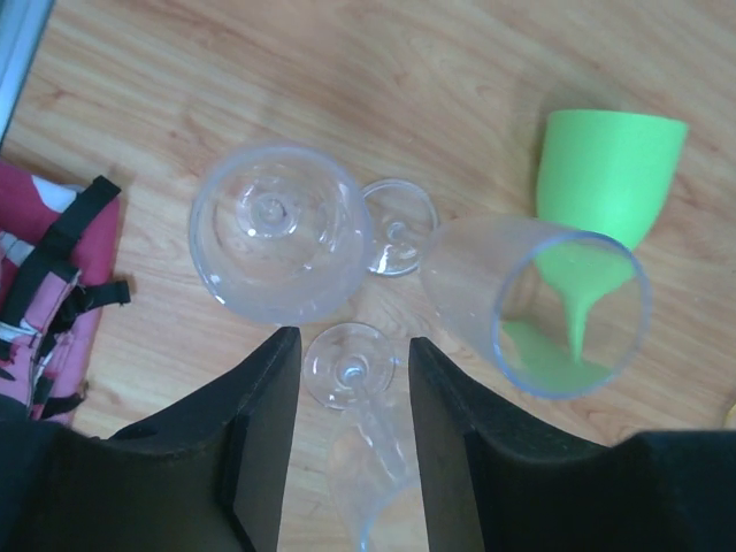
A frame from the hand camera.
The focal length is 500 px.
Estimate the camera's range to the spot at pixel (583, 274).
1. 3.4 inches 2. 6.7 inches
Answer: 2
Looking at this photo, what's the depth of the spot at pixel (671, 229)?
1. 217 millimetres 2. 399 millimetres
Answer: 2
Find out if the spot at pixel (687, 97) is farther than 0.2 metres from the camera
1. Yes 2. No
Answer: 1
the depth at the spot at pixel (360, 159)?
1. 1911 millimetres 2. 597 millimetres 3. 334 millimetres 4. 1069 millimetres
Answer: 3
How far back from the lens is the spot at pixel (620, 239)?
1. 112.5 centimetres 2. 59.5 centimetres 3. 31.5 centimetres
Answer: 3
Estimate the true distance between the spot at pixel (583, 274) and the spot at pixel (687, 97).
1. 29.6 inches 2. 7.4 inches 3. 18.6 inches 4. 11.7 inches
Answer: 4
